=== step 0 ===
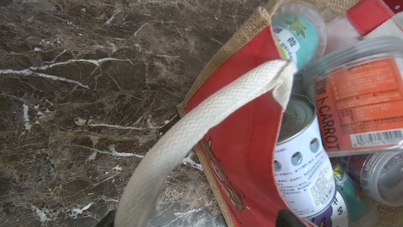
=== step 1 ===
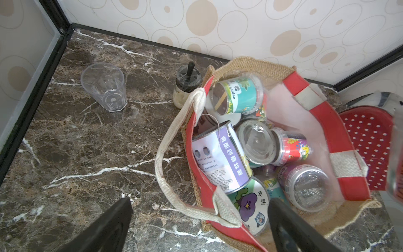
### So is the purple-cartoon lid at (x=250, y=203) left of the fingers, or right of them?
Right

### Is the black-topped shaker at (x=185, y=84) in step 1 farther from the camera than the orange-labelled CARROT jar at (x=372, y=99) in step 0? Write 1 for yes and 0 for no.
1

